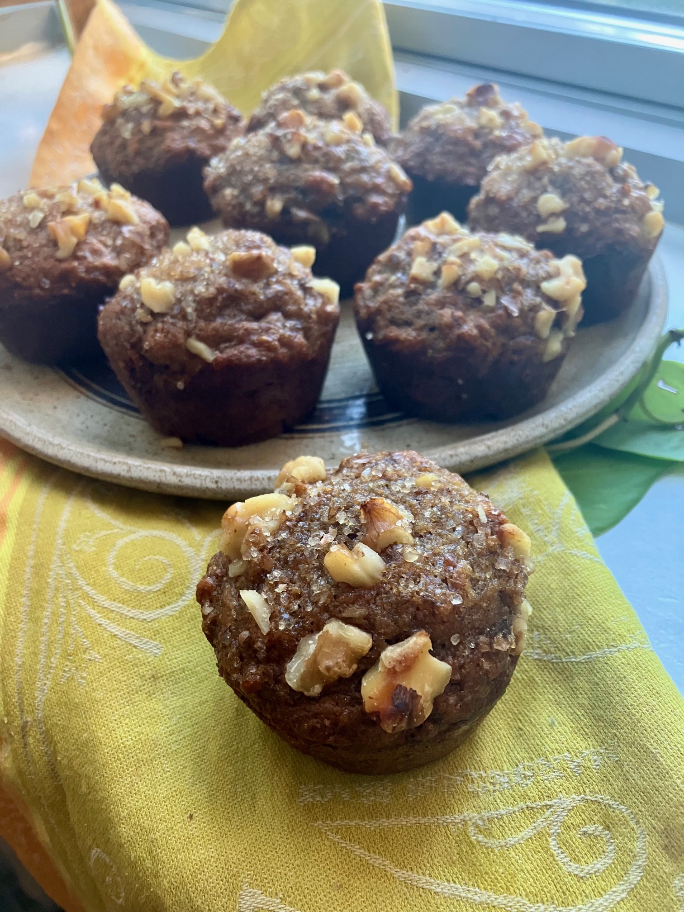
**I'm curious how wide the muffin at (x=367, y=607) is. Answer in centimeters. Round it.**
About 7 cm.

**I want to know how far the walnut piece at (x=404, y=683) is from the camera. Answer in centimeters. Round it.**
About 19 cm.

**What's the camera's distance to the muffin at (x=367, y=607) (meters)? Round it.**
About 0.20 m.

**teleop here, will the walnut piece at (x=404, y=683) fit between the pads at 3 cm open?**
Yes.

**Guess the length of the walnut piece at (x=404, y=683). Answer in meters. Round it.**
About 0.02 m.

